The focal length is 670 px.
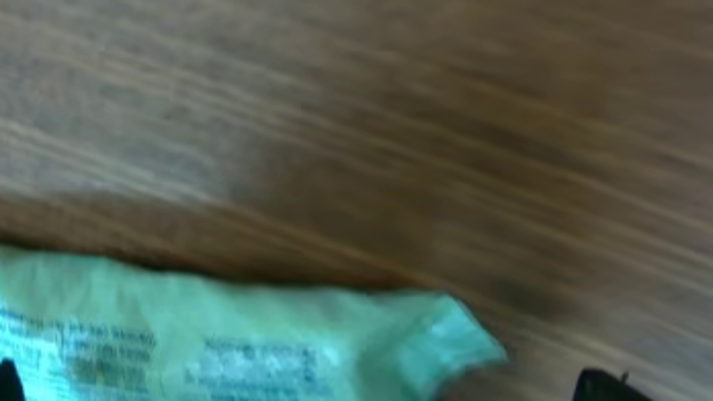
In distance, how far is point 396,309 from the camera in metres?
0.112

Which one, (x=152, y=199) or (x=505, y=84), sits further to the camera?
(x=152, y=199)

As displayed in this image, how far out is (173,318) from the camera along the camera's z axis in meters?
0.115

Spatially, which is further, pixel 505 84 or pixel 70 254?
pixel 70 254

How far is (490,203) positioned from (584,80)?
23mm

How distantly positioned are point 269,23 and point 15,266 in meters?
0.071

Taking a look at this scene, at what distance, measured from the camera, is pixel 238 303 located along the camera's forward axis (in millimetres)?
115

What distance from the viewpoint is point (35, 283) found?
0.123 meters

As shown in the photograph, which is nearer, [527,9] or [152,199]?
[527,9]

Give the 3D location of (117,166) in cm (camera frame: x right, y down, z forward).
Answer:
(-4.4, -0.6, 12.0)

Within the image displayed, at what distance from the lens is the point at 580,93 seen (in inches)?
3.83

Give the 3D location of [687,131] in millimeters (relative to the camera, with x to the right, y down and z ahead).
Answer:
(46, -10, 96)

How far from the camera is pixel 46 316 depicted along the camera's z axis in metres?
0.119

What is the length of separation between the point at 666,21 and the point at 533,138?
2.3 centimetres

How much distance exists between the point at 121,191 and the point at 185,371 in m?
0.035

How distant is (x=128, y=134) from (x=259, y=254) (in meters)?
0.032

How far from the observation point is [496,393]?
0.119 meters

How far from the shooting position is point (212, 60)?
0.354ft

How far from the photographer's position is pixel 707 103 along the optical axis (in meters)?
0.094

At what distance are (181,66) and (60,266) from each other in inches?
1.89

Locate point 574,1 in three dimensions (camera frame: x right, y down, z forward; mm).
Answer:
(30, -28, 93)
